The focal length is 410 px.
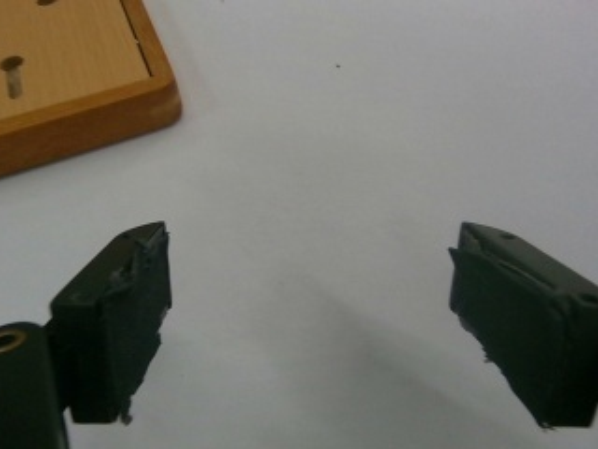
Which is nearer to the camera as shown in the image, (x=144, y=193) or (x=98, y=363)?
(x=98, y=363)

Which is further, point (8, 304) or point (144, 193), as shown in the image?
point (144, 193)

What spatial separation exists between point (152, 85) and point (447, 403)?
0.506 ft

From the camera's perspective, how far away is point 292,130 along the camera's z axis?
17.8cm

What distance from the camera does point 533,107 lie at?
192mm

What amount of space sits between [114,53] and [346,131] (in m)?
0.105

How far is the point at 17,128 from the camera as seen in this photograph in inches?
5.71

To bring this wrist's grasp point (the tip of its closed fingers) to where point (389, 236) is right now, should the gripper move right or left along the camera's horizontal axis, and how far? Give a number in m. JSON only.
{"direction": "right", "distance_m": 0.031}

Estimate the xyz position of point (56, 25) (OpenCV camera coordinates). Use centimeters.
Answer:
(-11.0, -9.1, 17.8)

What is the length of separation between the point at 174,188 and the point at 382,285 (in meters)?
0.088

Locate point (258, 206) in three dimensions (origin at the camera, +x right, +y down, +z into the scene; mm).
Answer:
(-16, -7, 157)

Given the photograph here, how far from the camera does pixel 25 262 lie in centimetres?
14.1

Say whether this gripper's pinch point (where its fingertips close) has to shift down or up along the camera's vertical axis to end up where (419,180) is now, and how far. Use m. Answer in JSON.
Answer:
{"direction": "up", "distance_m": 0.024}

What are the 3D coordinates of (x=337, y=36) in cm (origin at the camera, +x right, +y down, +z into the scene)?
(2.0, -9.9, 21.4)

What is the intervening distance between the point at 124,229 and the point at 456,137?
0.143m

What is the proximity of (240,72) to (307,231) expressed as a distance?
94 mm

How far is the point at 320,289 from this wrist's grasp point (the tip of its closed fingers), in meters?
0.033

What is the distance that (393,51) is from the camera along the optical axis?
20.9 cm

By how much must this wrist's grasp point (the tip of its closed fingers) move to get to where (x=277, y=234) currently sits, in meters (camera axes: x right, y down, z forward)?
(-0.010, -0.003, 0.039)

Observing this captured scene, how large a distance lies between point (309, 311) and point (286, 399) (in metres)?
0.029

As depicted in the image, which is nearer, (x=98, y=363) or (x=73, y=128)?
(x=98, y=363)

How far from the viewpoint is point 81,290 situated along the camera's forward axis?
2.55 inches

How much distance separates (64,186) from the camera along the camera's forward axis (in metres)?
0.159

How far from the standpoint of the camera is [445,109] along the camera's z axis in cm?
18.8

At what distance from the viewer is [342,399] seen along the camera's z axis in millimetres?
123

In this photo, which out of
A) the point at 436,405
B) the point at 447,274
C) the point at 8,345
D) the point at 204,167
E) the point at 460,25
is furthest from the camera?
the point at 460,25

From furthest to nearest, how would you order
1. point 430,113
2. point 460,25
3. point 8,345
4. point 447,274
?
point 460,25
point 430,113
point 447,274
point 8,345
